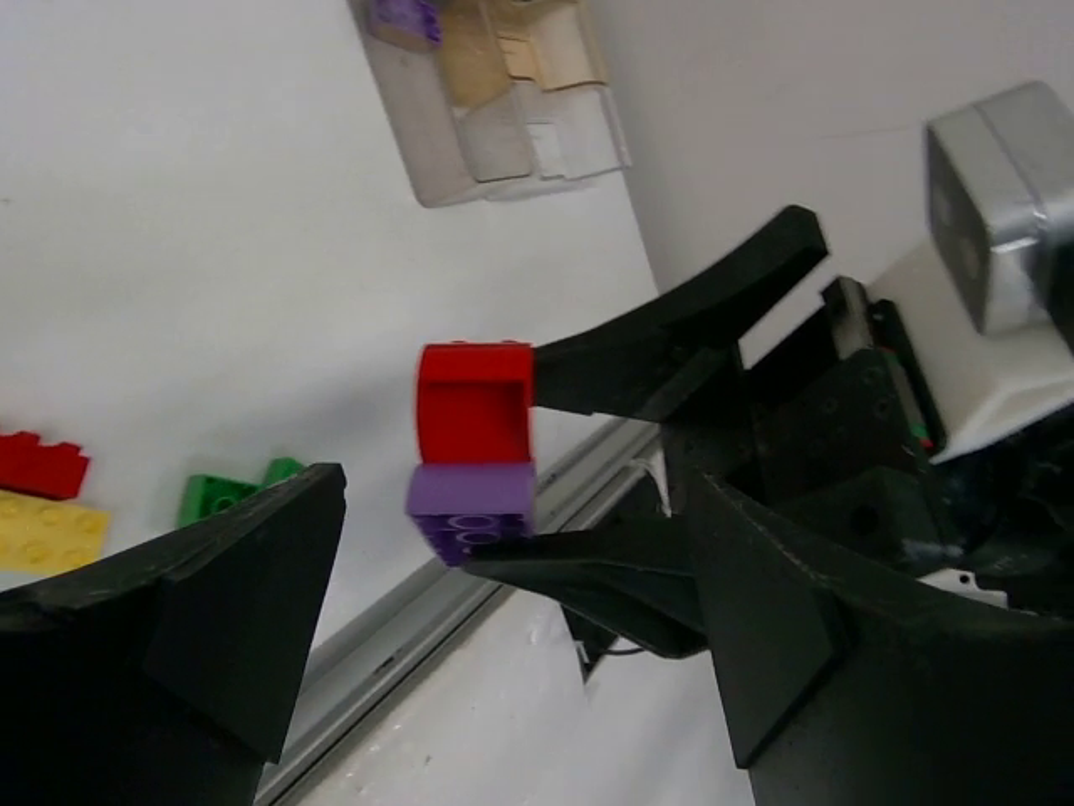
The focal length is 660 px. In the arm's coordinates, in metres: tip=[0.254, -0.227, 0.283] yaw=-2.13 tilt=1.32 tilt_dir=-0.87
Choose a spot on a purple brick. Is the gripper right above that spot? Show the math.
Purple brick: pixel (472, 507)
Going straight down, the gripper lands at: (417, 496)
Offset right in the image ≈ 0.010 m
Offset up in the image ≈ -0.002 m
Image right, in the arm's axes = (cos(yaw), sin(yaw)) = (cos(-2.13), sin(-2.13)) = (-0.531, -0.848)
Image up, in the arm's axes = (-sin(yaw), cos(yaw)) = (0.848, -0.531)
Move = offset right × image right + offset up × image up = 0.010 × (-0.531, -0.848) + (-0.002) × (0.848, -0.531) = (-0.007, -0.007) m
Target = tip + move = (0.254, -0.227) + (-0.007, -0.007) = (0.247, -0.234) m
Distance to move = √((-0.007)² + (-0.007)²) = 0.010 m
Lined up (within 0.02 m)? 0.010 < 0.02, so yes
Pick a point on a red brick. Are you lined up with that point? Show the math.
Red brick: pixel (474, 402)
Going straight down, the gripper lands at: (417, 496)
Offset right in the image ≈ 0.013 m
Offset up in the image ≈ 0.027 m
Image right, in the arm's axes = (cos(yaw), sin(yaw)) = (cos(-2.13), sin(-2.13)) = (-0.531, -0.848)
Image up, in the arm's axes = (-sin(yaw), cos(yaw)) = (0.848, -0.531)
Move = offset right × image right + offset up × image up = 0.013 × (-0.531, -0.848) + 0.027 × (0.848, -0.531) = (0.016, -0.025) m
Target = tip + move = (0.254, -0.227) + (0.016, -0.025) = (0.270, -0.252) m
Distance to move = √(0.016² + (-0.025)²) = 0.030 m
Lined up (within 0.02 m)? 0.030 ≥ 0.02, so no
